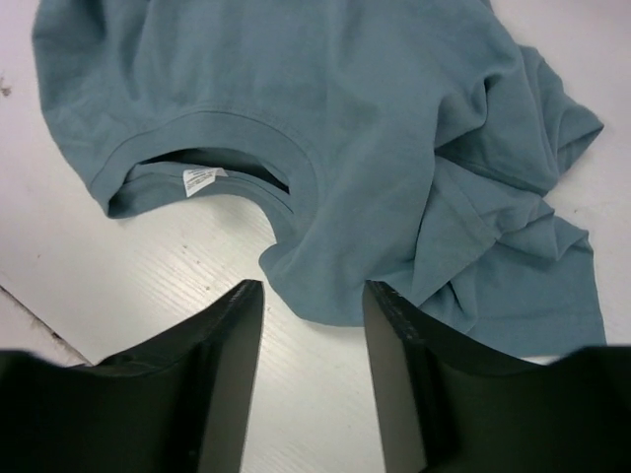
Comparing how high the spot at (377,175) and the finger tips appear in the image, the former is higher.
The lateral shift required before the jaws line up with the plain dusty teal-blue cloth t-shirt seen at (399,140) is 1.6 inches to the right.
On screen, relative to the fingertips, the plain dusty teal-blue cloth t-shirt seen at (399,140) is higher.
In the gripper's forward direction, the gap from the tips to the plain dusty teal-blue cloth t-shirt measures 2.8 inches.
